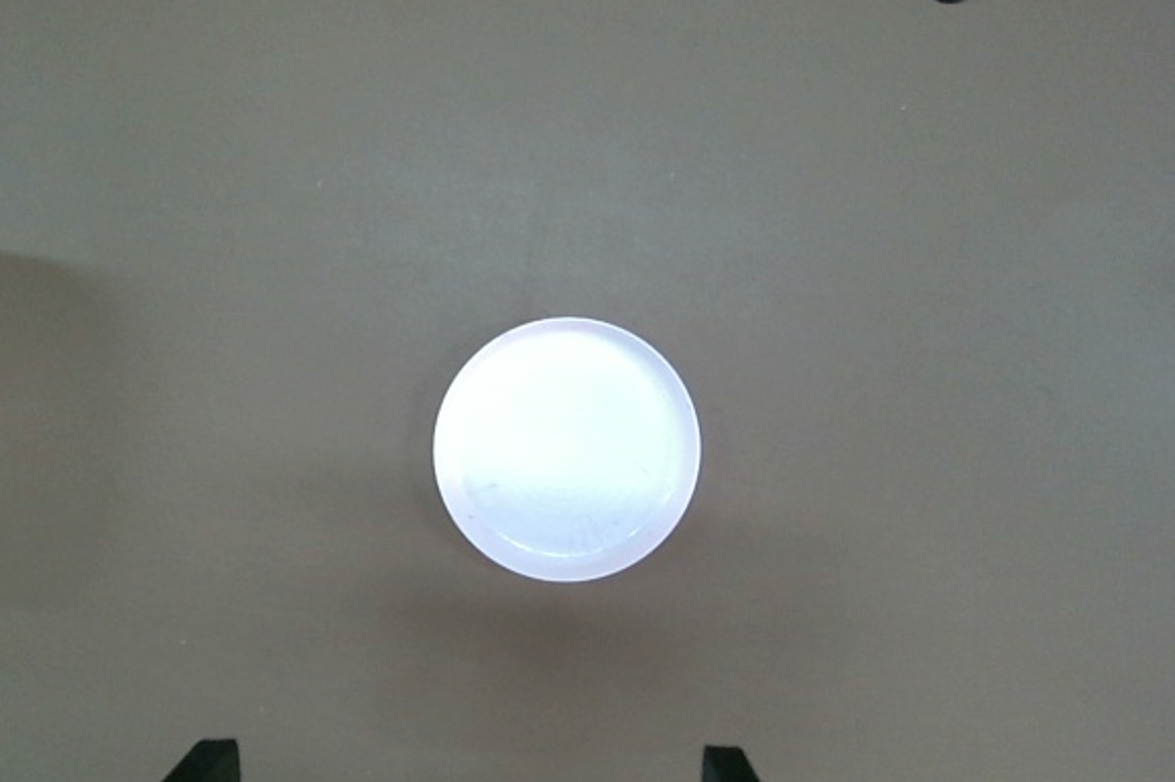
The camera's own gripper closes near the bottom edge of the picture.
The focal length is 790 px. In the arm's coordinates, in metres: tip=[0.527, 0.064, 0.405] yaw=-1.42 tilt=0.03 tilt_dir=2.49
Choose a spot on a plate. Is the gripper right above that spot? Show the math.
Plate: at (568, 449)
Where the gripper would land: (521, 484)
Offset right in the image ≈ 0.034 m
Offset up in the image ≈ 0.024 m
Image right, in the arm's axes = (cos(yaw), sin(yaw)) = (cos(-1.42), sin(-1.42)) = (0.150, -0.989)
Image up, in the arm's axes = (-sin(yaw), cos(yaw)) = (0.989, 0.150)
Move = offset right × image right + offset up × image up = 0.034 × (0.150, -0.989) + 0.024 × (0.989, 0.150) = (0.029, -0.030) m
New position = tip + move = (0.527, 0.064) + (0.029, -0.030) = (0.556, 0.034) m
Length of the move = √(0.029² + (-0.030)²) = 0.042 m
Lined up (within 0.02 m)? 0.042 ≥ 0.02, so no
